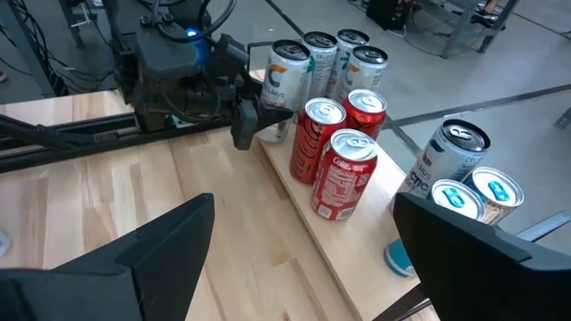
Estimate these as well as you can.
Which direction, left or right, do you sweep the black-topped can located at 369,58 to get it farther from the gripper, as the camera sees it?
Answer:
Right.
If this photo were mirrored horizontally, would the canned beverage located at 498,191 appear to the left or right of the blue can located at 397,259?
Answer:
Left.
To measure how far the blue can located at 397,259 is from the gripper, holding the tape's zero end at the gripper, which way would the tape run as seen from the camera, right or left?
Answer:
Right.
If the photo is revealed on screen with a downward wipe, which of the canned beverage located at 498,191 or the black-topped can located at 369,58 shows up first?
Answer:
The black-topped can.
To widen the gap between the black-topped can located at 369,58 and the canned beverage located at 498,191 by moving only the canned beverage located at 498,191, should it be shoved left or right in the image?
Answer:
Right.
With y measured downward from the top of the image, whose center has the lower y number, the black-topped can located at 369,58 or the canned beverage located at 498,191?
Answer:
The black-topped can.
